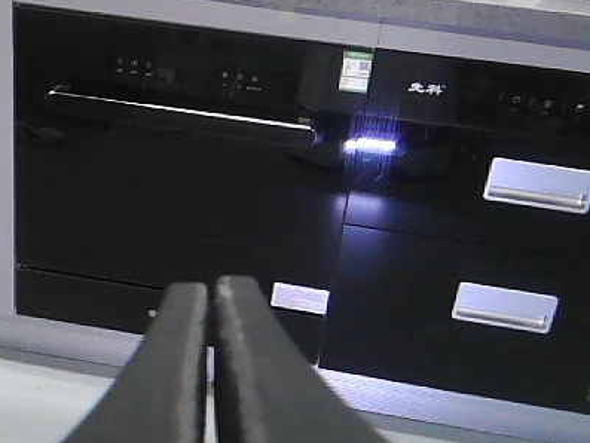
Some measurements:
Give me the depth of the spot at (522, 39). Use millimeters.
The depth is 1120 mm.
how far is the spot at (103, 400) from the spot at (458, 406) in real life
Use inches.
Approximately 57.5 in.
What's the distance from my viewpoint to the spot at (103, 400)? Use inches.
The depth is 3.2 in.
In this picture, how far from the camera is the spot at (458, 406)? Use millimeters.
It's about 1471 mm away.
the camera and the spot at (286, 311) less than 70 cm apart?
no
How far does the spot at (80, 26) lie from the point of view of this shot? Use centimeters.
It's roughly 113.3 cm from the lens.
